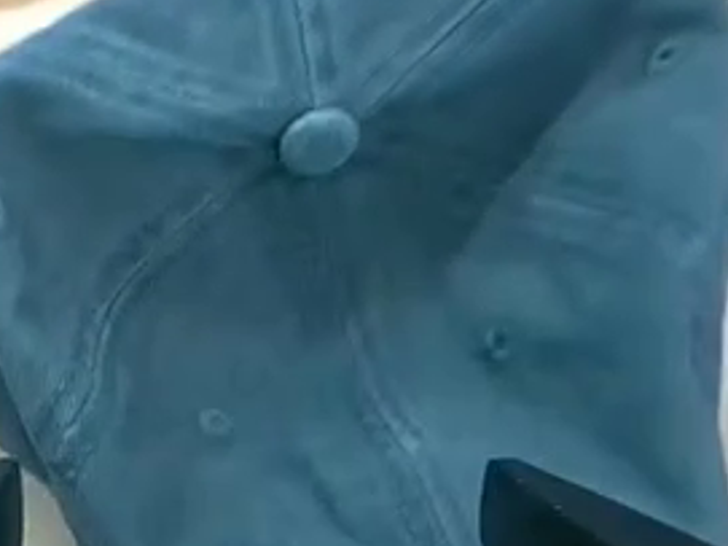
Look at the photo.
Q1. Is pixel <474, 44> nearer to the camera than pixel <141, 509>, or the other way round?
A. pixel <141, 509> B. pixel <474, 44>
A1. A

Q2. What is the distance between pixel <646, 127> and pixel <63, 100>, measured point to point?
A. 11.4 cm B. 20.5 cm C. 36.9 cm D. 6.4 cm
A2. A

Q3. Could you estimate how far pixel <460, 189> is from the camera?
A. 19.8 cm B. 41.4 cm C. 86.6 cm D. 9.5 cm
A3. A

Q4. What depth would a depth sensor at the camera report for pixel <705, 488>?
A. 30.0 cm B. 10.6 cm C. 50.4 cm D. 17.8 cm
A4. D

Q5. I'm wondering how far pixel <474, 44> is from pixel <141, 509>.
A. 5.9 cm B. 11.4 cm
A5. B

Q6. What depth would a depth sensor at the camera report for pixel <646, 127>?
A. 18.8 cm B. 86.4 cm C. 31.2 cm D. 52.0 cm
A6. A

Q7. Range to pixel <63, 100>?
A. 11.2 cm B. 7.6 cm C. 5.2 cm D. 16.5 cm
A7. D

Q8. Is pixel <629, 205> nearer than 10 cm to the camera or not?
A. No B. Yes
A8. A

